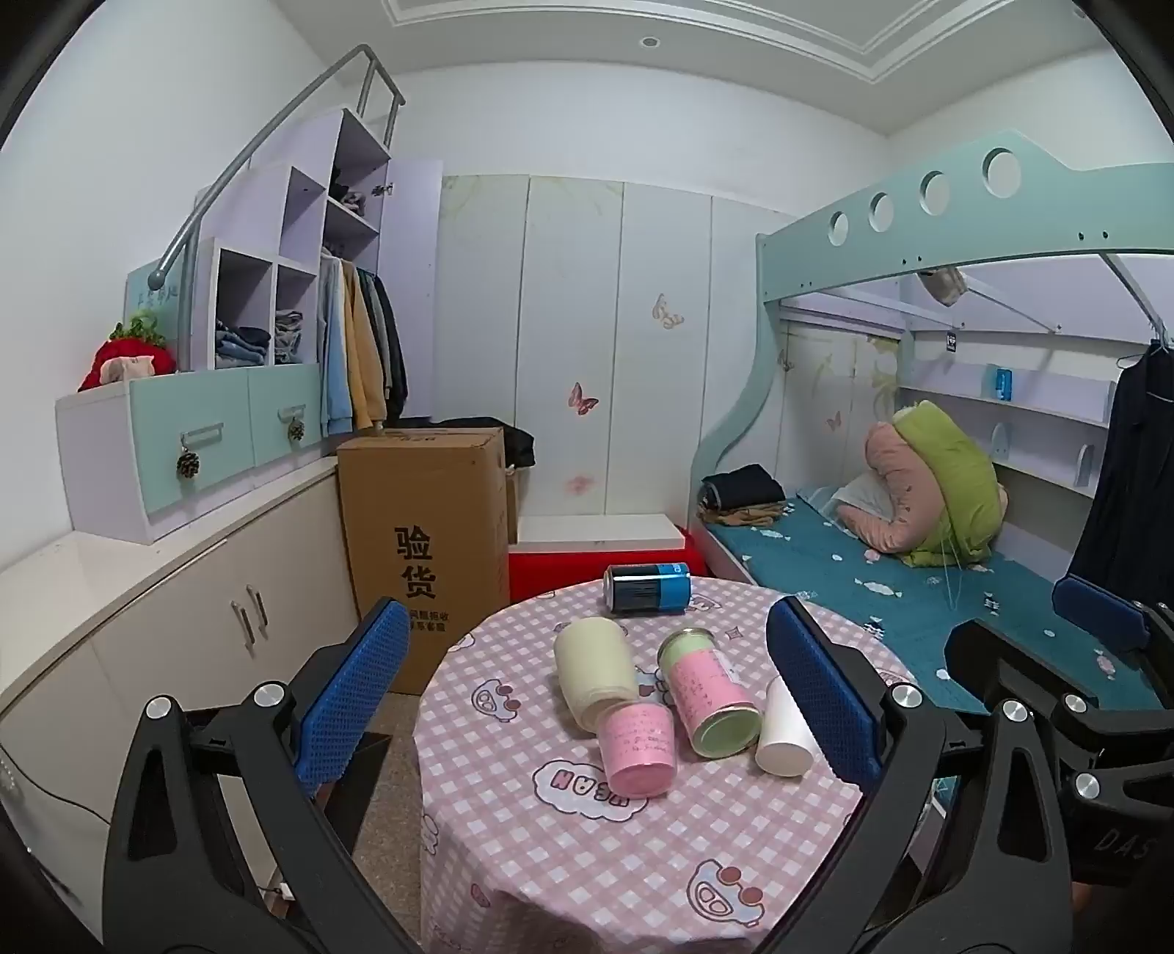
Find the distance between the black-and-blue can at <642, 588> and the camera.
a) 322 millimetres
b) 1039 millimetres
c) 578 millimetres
c

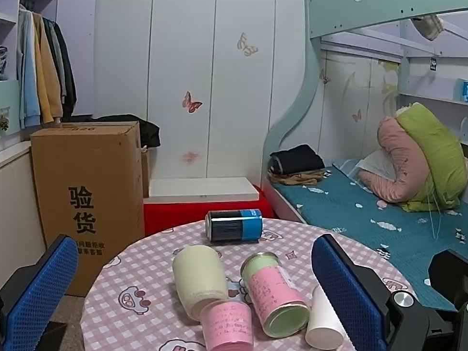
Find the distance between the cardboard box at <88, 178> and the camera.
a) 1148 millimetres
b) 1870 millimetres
a

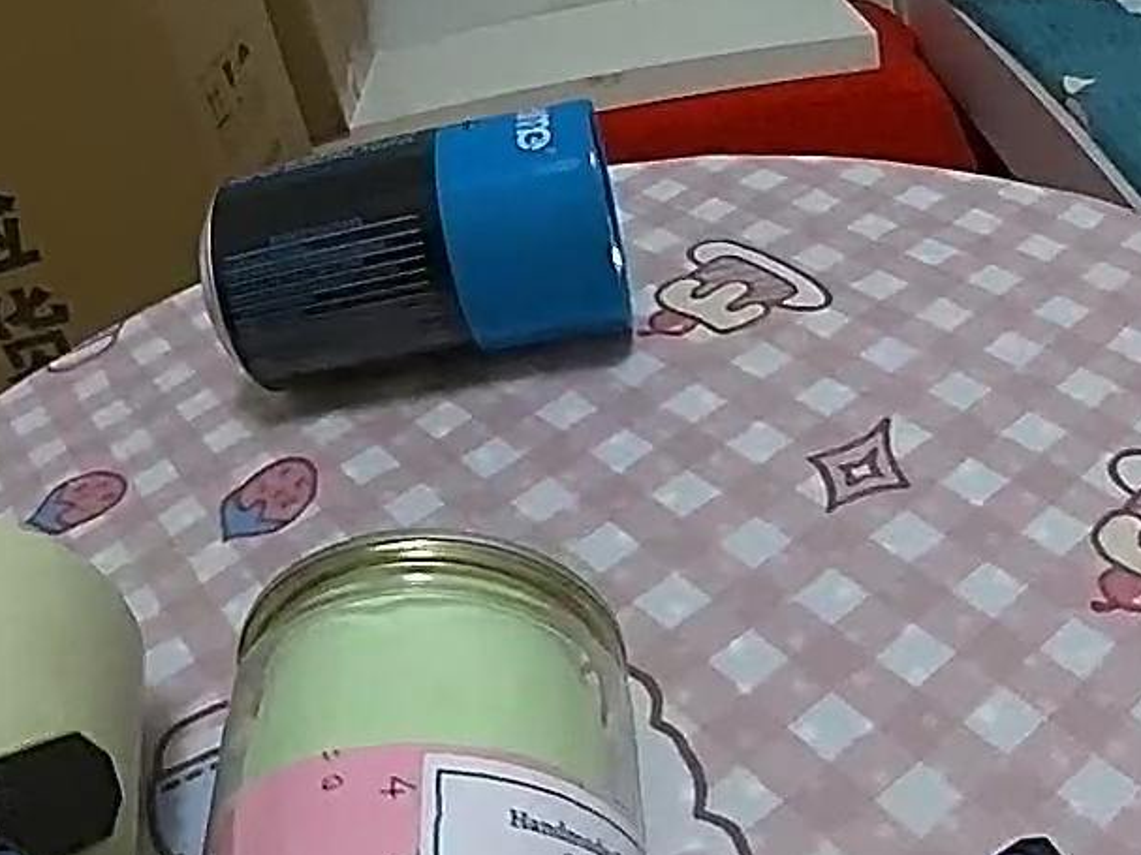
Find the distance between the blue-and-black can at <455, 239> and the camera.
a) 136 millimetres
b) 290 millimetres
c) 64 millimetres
b

